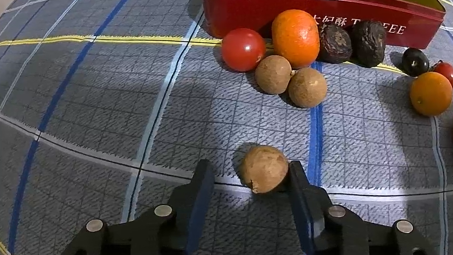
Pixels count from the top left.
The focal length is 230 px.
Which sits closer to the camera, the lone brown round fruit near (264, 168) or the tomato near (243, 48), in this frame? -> The lone brown round fruit.
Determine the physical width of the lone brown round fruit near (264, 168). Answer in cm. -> 2.4 centimeters.
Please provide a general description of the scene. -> A black two-fingered gripper is positioned around a round brown fruit on a grey checked cloth. Beyond it are two more round brown fruits, small red and orange fruits, and some dark, wrinkled ones. A red box with pale lettering stands at the back.
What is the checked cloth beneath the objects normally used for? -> It is normally used to cover and protect a surface such as a table.
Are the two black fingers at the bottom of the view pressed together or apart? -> Apart
